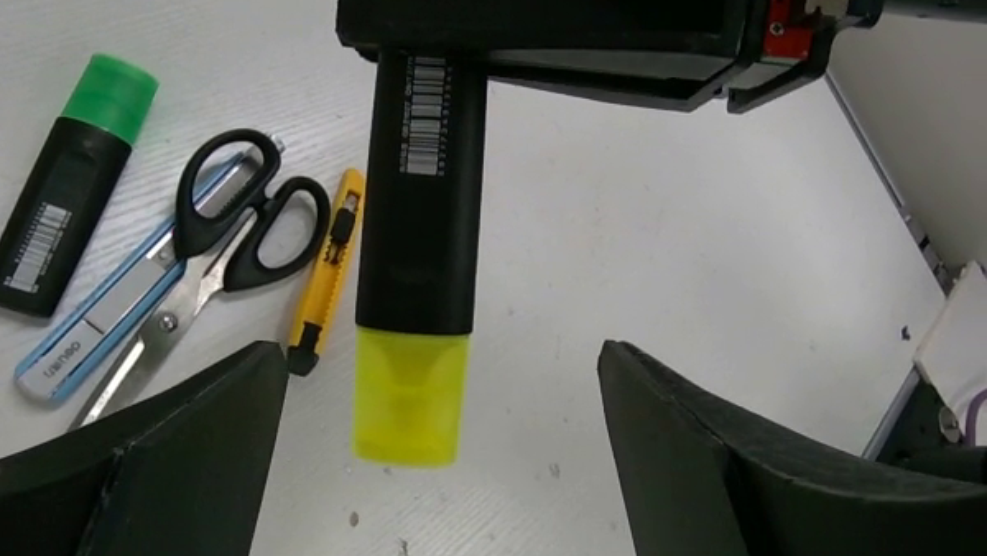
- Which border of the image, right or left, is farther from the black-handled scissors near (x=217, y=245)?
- Right
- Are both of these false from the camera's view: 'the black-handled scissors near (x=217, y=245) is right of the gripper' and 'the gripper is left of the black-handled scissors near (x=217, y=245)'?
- Yes
